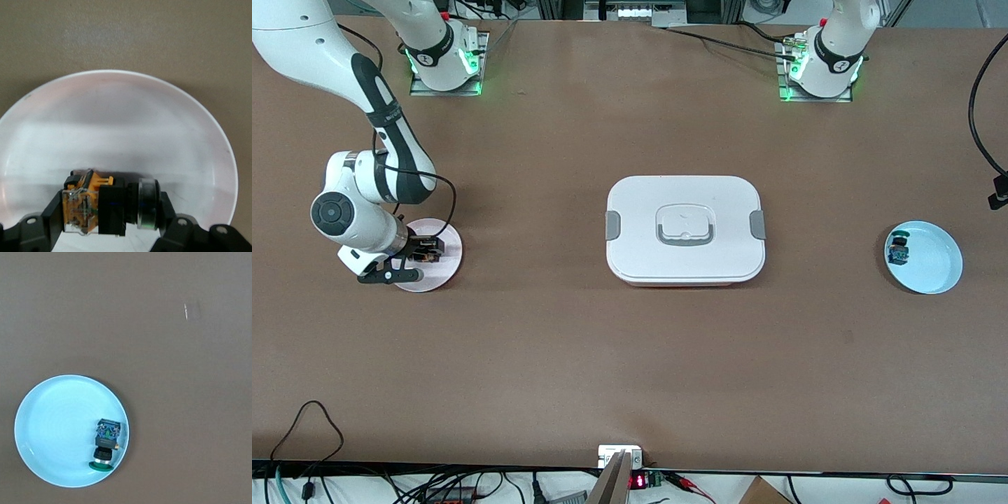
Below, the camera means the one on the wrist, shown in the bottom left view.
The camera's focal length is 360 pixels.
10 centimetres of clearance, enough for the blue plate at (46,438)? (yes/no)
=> No
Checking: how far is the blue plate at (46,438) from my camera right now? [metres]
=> About 0.590 metres
